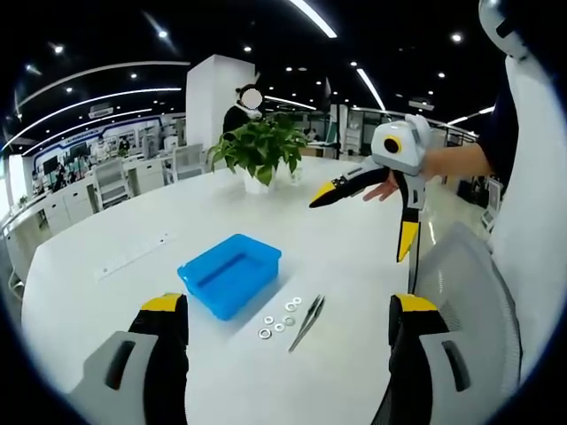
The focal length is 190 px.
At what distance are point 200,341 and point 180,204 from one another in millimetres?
599

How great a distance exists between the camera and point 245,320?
0.258m

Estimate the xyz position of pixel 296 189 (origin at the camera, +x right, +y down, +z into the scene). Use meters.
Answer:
(0.041, -0.104, 0.843)

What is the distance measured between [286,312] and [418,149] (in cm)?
31.6

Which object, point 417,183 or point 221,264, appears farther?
point 221,264

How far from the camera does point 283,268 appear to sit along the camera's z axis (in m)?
0.378

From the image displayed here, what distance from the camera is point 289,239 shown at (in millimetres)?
481

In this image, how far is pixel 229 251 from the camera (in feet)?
1.252

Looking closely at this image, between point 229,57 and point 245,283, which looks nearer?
point 245,283

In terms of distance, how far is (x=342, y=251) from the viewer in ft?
1.417

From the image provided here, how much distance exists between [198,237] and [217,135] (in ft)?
9.962

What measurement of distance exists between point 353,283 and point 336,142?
6.118ft

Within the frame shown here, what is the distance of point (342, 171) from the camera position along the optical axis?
49.91 inches

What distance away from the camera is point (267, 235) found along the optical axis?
496 millimetres

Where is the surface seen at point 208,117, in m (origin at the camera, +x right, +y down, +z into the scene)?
(-1.385, -1.682, 2.778)

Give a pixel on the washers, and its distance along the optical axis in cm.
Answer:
[279,327], 25.0 cm

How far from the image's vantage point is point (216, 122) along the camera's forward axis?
2858 millimetres

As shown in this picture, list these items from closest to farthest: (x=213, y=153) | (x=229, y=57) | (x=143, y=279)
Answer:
(x=143, y=279), (x=213, y=153), (x=229, y=57)
